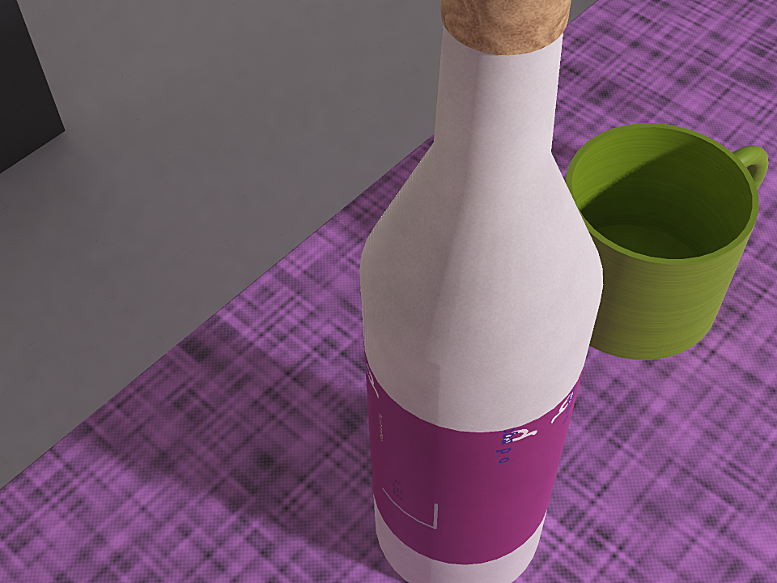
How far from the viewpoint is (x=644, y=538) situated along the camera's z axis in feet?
1.51

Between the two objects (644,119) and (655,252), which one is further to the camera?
(644,119)

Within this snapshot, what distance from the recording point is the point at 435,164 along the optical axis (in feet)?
0.90

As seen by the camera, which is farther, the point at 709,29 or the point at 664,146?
the point at 709,29

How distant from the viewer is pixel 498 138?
0.25m

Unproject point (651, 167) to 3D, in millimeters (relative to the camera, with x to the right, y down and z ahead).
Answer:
(137, -65, 528)

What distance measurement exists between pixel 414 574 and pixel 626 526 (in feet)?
0.33

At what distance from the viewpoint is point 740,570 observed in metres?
0.45

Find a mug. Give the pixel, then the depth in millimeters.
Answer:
[666,218], 553 millimeters

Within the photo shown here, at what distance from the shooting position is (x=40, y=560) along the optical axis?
0.46 metres

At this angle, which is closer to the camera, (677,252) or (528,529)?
(528,529)

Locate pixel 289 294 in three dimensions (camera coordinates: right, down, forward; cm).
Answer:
(-5.3, 0.2, 54.6)

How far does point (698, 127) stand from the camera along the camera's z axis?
2.022ft

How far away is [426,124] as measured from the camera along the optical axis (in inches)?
72.58

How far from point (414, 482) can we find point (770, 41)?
1.462 feet

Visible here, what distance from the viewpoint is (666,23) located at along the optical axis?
0.68 m

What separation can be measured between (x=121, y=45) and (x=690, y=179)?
1668 millimetres

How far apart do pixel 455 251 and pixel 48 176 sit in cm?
163.4
